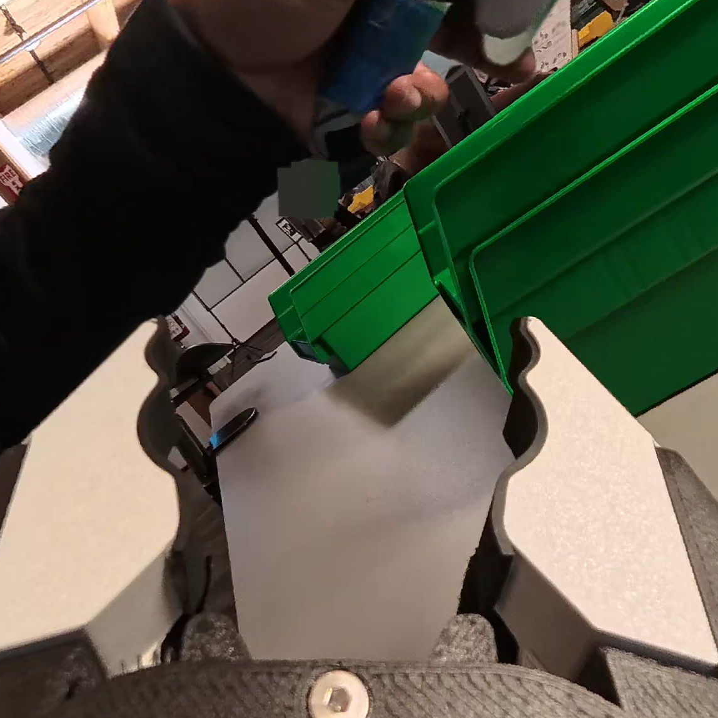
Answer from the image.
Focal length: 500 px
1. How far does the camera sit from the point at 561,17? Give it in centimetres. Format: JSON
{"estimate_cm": 267.4}
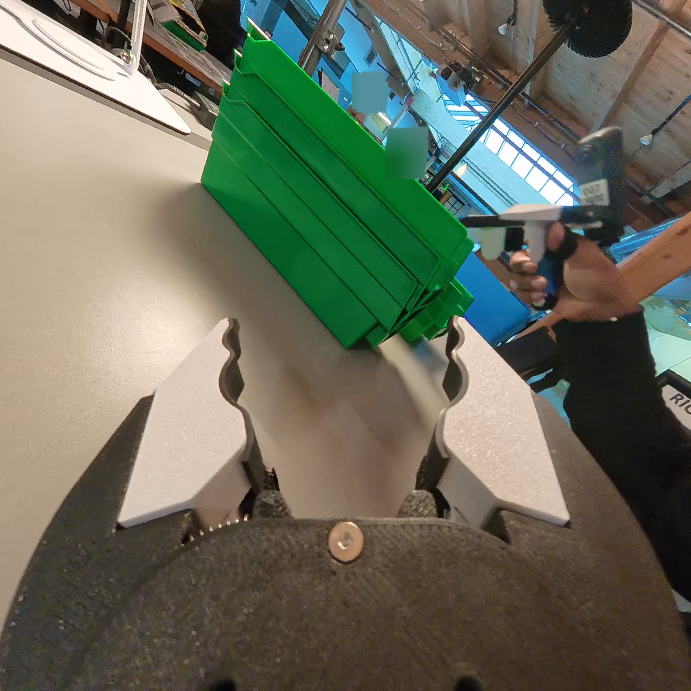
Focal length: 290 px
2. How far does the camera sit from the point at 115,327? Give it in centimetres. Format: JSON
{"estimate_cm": 16.0}
